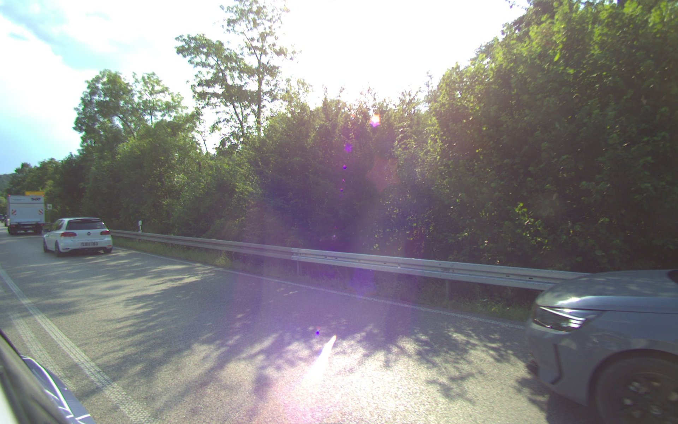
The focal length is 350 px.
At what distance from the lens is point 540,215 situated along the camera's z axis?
21.3ft

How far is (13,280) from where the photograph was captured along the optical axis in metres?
8.32

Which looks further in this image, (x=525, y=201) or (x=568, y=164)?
(x=525, y=201)

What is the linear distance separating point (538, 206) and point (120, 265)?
11211mm

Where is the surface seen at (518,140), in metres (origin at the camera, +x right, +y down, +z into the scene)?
(3.13, -1.15, 5.96)

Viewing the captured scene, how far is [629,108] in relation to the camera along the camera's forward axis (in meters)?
5.35

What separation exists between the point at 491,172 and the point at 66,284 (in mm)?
9378

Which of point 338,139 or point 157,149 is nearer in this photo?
point 338,139

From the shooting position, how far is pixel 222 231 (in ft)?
47.2

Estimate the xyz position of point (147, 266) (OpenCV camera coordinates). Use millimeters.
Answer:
(-5469, 1589, 10368)

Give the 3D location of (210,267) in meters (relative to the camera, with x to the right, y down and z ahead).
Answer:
(-3.58, 1.61, 10.28)

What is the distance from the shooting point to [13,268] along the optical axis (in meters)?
10.5

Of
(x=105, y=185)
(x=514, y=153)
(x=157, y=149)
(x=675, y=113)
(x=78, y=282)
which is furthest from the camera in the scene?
(x=105, y=185)

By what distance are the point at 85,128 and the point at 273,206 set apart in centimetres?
2971

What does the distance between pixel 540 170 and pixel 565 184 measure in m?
0.52

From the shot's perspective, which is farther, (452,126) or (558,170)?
(452,126)

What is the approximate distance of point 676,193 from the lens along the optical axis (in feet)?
15.8

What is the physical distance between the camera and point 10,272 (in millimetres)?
9678

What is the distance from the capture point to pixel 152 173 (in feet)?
59.5

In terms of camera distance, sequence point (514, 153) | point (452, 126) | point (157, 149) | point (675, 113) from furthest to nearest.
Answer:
point (157, 149) > point (452, 126) > point (514, 153) > point (675, 113)

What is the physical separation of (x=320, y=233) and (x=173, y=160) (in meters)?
12.8

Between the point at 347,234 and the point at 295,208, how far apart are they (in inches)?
69.3

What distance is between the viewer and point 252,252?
10.2 meters
